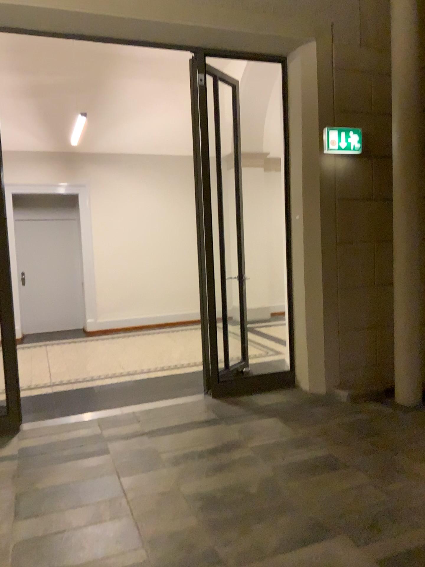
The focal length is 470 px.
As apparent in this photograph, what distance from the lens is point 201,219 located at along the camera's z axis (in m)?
4.23

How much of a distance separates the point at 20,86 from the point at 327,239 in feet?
9.91

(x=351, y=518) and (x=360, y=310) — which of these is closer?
(x=351, y=518)

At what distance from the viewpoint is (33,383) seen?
479 cm

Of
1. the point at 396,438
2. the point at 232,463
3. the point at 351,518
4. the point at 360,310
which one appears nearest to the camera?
the point at 351,518

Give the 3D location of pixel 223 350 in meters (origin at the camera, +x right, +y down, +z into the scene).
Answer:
(0.11, 0.69, 4.49)

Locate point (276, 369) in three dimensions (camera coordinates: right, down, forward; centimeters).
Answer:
(65, 93, 473)

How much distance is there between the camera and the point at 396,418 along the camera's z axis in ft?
12.0

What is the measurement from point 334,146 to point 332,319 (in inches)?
61.5

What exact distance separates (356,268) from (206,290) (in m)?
1.42

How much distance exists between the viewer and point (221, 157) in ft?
15.4

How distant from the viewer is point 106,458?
3143 mm

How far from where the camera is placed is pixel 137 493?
2.69 meters

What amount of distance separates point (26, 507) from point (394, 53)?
13.6 feet

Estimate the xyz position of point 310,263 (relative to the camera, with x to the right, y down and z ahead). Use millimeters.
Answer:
(900, -125, 4316)

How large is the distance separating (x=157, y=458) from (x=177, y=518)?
70 centimetres

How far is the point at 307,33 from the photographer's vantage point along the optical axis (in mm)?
4133

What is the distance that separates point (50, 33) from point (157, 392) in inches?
124

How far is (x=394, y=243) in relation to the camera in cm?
407

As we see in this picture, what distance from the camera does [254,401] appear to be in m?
4.16

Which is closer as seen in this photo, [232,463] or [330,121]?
[232,463]

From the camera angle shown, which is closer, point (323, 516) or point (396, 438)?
point (323, 516)

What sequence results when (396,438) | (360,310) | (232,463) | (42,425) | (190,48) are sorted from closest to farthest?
(232,463) < (396,438) < (42,425) < (190,48) < (360,310)
